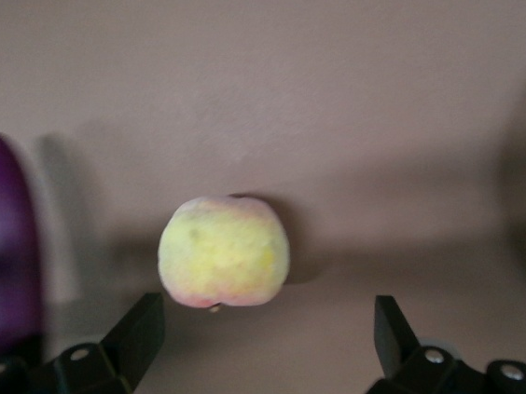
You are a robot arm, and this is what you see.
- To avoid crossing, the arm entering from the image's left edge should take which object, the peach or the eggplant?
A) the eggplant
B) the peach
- A) the eggplant
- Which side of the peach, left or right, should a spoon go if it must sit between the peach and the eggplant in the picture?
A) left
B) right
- A) left
